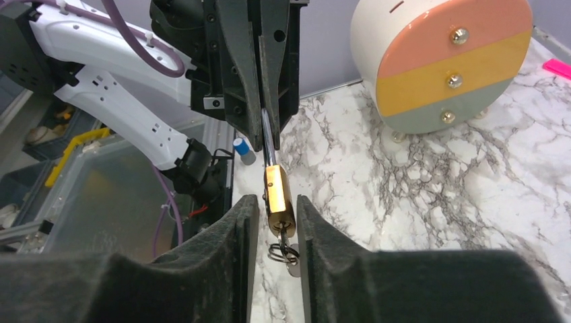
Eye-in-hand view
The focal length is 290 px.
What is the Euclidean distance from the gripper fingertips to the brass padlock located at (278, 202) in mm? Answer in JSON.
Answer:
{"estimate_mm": 19}
